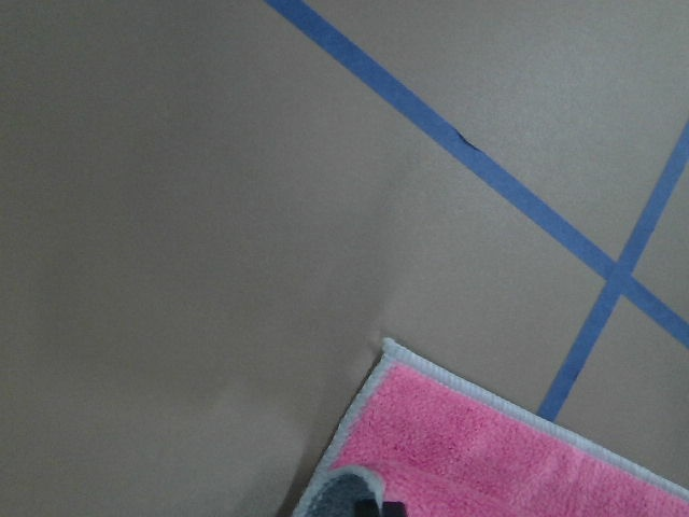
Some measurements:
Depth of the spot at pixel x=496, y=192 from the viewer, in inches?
approximately 8.5 inches
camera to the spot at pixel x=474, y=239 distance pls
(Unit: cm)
approximately 21.2 centimetres
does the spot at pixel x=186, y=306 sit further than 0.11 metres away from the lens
yep
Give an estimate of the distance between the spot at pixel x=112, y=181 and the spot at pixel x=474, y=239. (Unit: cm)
approximately 14.2 centimetres
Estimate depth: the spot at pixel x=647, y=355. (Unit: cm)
approximately 23.5 centimetres
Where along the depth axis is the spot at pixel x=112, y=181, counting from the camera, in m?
approximately 0.175 metres
